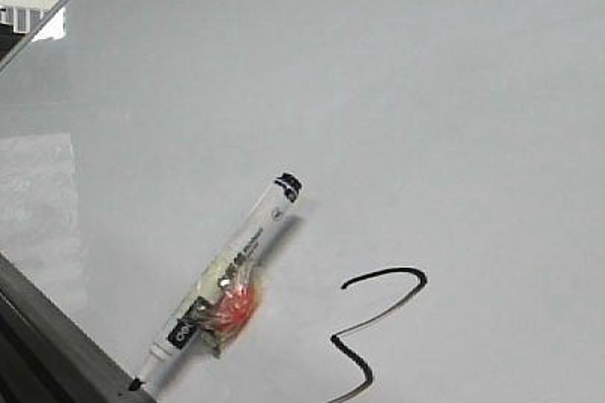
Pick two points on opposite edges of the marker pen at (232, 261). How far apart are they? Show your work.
True span ≈ 13.5 cm
Opposite edges: (134, 390), (295, 179)
Span in the image = √((295 - 134)² + (390 - 179)²) = 265 px
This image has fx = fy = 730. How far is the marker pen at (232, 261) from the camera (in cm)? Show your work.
Depth = focal length × true span / span in the image = 730 × 13.5 / 265 = 37.2 cm
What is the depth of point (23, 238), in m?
0.580
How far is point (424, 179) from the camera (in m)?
0.366
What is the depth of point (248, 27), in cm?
56.1
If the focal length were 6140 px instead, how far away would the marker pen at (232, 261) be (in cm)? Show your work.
Depth = focal length × true span / span in the image = 6140 × 13.5 / 265 = 312.8 cm
